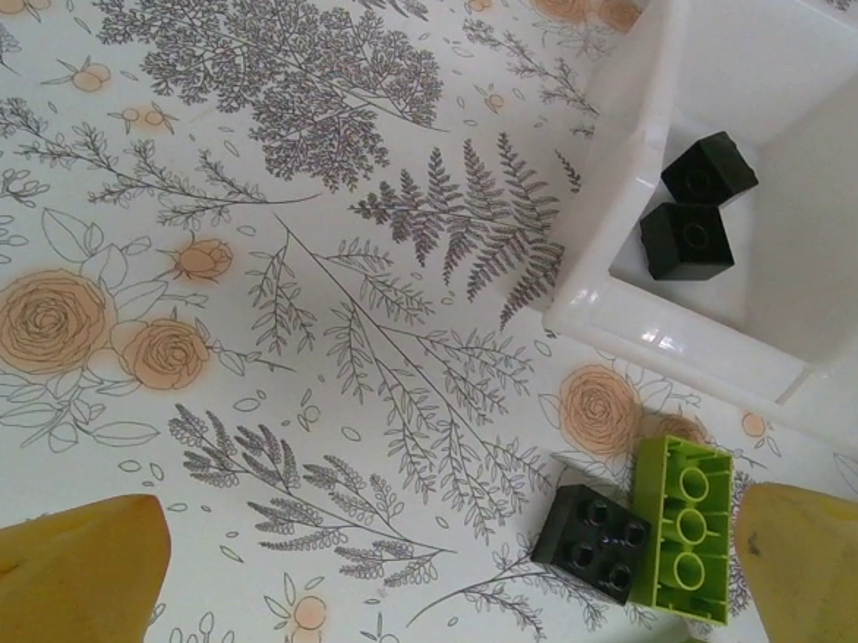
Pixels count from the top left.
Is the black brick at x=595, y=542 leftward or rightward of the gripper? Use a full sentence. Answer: To bring the tool in line with the black brick at x=595, y=542, nudge it right.
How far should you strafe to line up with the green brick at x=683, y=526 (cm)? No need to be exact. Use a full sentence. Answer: With respect to the gripper tips, the lateral displacement of the green brick at x=683, y=526 is 9 cm right.
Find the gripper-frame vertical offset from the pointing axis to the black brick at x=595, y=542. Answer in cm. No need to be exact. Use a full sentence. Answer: For the arm to point straight at the black brick at x=595, y=542, its up/down shift in the gripper's frame is 10 cm down.
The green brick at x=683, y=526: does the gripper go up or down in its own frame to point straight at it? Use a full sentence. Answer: For pointing at the green brick at x=683, y=526, the required vertical shift in the gripper's own frame is down.
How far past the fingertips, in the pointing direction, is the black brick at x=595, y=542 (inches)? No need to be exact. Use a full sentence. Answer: Ignoring sideways offset, the black brick at x=595, y=542 is ahead of the fingertips along the tool axis by 3 in.
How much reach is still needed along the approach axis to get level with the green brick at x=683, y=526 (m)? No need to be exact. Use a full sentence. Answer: The green brick at x=683, y=526 lies ahead of the gripper tips, along the gripper axis, by 0.10 m.
